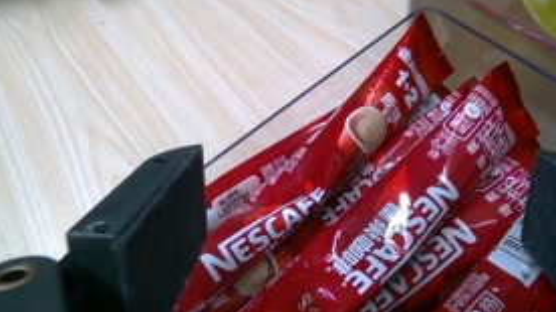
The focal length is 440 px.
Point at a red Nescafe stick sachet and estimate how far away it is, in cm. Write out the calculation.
Pixel: (359, 250)
Edge pixels: (337, 221), (390, 277)
Span in pixels = √((390 - 337)² + (277 - 221)²) = 77 px
Actual span ≈ 2.0 cm
Distance = focal length · actual span / span in pixels = 440 · 2.0 / 77 = 11.4 cm
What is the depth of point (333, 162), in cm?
13.2
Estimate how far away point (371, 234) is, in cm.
11.5
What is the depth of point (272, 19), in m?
0.298
